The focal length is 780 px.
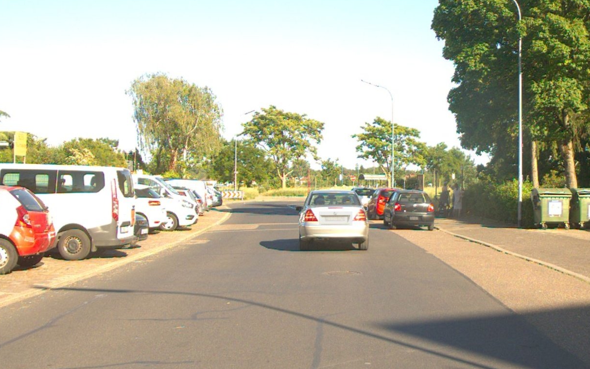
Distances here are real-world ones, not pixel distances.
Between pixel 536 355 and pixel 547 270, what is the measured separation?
825 centimetres

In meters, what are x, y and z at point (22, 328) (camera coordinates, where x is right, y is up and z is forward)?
(-2.97, -1.51, 8.95)

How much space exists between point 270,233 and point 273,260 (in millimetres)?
10533

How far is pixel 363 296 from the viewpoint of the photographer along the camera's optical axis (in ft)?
36.0

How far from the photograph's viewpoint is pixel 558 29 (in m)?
27.9

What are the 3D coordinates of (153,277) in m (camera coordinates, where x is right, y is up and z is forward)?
(-2.47, -1.55, 14.10)

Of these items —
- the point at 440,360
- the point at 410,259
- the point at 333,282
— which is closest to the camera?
the point at 440,360

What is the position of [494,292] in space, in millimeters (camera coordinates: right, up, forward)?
(2950, -1528, 11393)

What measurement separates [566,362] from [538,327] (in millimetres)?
1822

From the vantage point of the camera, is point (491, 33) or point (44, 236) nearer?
point (44, 236)

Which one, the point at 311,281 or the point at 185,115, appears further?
the point at 185,115

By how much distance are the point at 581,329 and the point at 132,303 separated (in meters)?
5.83

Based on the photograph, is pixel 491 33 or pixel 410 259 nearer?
pixel 410 259

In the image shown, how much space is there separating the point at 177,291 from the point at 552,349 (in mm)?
6279

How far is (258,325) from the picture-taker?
28.7 feet

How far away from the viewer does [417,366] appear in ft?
21.8

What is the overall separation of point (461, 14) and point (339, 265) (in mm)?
18817

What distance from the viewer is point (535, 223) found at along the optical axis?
28.4 m

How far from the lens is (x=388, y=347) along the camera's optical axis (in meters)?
7.46

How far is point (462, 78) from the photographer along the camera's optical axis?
112ft

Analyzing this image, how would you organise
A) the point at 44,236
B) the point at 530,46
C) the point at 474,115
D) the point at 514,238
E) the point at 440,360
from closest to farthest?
the point at 440,360 → the point at 44,236 → the point at 514,238 → the point at 530,46 → the point at 474,115

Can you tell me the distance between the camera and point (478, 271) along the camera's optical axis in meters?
14.3

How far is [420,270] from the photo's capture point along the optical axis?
571 inches
